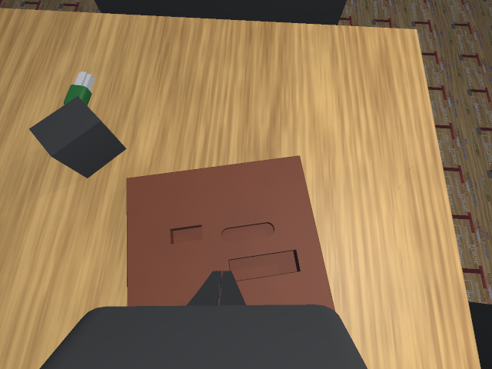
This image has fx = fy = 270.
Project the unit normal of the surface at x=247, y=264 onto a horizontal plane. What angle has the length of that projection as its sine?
roughly 0°
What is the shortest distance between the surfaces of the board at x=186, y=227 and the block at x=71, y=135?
roughly 3.0 centimetres
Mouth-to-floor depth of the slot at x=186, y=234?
roughly 0.9 centimetres
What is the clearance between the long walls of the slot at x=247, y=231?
roughly 1.0 centimetres
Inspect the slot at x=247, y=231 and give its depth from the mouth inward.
roughly 0.5 centimetres
